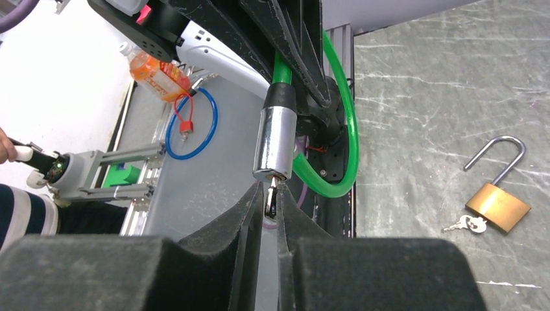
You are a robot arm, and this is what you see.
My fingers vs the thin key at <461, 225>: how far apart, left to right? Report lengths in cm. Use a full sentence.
The TCP must translate sideways to align with the thin key at <461, 225>, by 26.1 centimeters right.

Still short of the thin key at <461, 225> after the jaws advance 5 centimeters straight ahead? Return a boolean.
true

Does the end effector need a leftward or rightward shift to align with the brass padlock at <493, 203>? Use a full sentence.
For alignment with the brass padlock at <493, 203>, the direction of travel is right.

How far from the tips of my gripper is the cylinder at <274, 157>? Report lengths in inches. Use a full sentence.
From the fingertips, the distance to the cylinder at <274, 157> comes to 0.7 inches.

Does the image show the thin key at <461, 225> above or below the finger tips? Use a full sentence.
The thin key at <461, 225> appears below the finger tips in the image.

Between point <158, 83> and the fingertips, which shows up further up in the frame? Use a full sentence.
Point <158, 83> is further up in the frame.

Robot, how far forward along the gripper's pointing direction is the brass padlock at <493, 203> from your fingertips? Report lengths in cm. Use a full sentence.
For the fingertips to be even with the brass padlock at <493, 203>, the arm must advance 10.9 centimeters.

